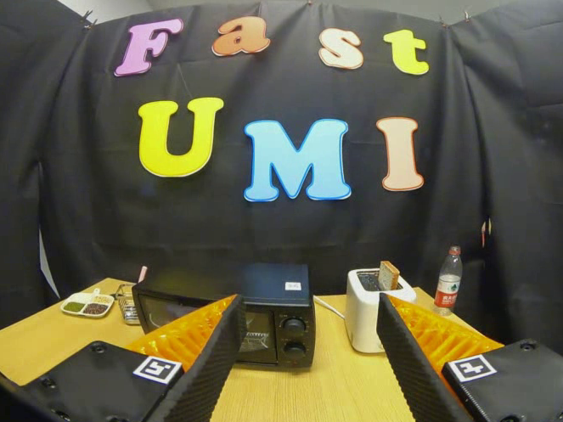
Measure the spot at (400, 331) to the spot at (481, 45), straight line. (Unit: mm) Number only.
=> 1212
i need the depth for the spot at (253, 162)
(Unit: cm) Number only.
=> 88.8
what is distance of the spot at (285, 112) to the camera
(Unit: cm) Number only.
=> 87.6
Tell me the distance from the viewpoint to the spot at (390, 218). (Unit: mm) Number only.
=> 908
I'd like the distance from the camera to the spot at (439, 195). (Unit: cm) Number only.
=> 88.8
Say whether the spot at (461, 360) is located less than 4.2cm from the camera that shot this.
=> no
